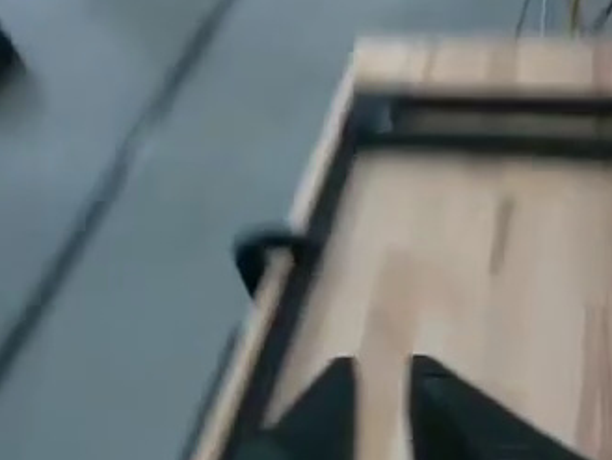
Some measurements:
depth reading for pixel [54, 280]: 1.8 m
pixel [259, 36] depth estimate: 2.5 m
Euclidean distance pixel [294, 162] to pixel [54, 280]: 0.8 m
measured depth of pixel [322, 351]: 0.5 m
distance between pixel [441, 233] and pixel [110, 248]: 1.5 m
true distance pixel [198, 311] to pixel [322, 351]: 1.2 m
